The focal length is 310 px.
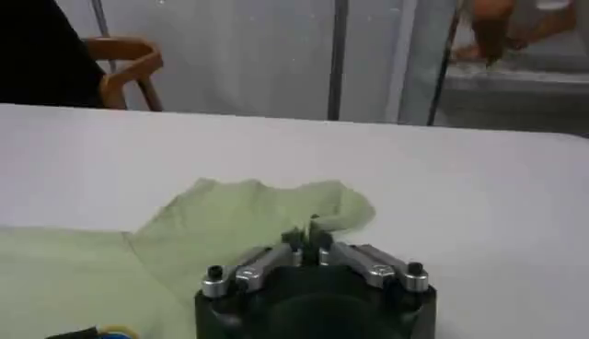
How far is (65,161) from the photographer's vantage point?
11.72 inches

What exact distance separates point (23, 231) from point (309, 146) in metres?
0.26

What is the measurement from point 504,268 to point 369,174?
0.13 meters

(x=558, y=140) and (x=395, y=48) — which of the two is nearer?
(x=558, y=140)

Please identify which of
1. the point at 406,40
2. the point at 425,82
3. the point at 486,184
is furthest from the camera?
the point at 406,40

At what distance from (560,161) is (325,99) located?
1.41 meters

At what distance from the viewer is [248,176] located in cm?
28.6

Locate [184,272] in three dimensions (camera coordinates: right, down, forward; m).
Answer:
(-0.073, 0.062, 0.194)

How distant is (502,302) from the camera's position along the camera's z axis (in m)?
0.18

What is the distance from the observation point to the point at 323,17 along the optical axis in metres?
1.48

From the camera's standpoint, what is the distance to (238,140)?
34.9 cm

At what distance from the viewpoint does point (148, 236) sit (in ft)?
0.71

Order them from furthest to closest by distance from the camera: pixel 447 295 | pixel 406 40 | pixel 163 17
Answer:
1. pixel 163 17
2. pixel 406 40
3. pixel 447 295

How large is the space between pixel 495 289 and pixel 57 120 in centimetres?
49.1

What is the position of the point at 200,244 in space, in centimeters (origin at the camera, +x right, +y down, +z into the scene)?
(-6.9, 4.8, 21.4)

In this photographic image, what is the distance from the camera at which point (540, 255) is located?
0.697 feet

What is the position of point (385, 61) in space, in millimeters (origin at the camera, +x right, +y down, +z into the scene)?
(438, -574, 1530)

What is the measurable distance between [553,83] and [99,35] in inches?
79.93

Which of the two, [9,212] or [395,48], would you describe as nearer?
[9,212]

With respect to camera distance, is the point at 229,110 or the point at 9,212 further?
the point at 229,110

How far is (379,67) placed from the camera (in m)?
1.55

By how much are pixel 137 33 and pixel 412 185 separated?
181.0cm

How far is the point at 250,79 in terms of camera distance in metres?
1.67
